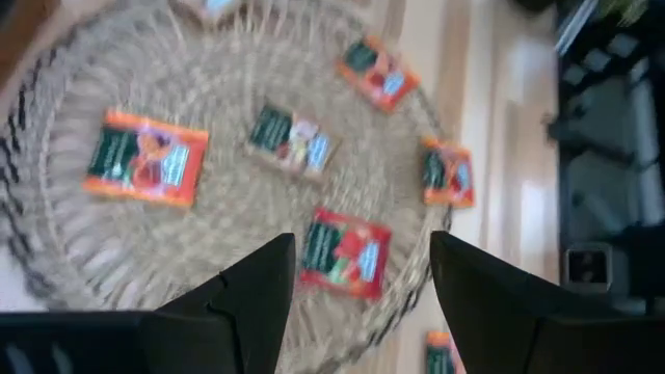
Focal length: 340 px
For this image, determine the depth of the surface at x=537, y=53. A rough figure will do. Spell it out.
forty-five centimetres

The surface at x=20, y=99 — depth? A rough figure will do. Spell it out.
twenty-five centimetres

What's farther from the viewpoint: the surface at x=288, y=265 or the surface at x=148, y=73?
the surface at x=148, y=73

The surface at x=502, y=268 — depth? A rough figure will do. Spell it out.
eight centimetres

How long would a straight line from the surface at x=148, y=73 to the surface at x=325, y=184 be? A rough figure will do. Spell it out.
eighteen centimetres

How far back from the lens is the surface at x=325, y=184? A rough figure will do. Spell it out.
thirty centimetres

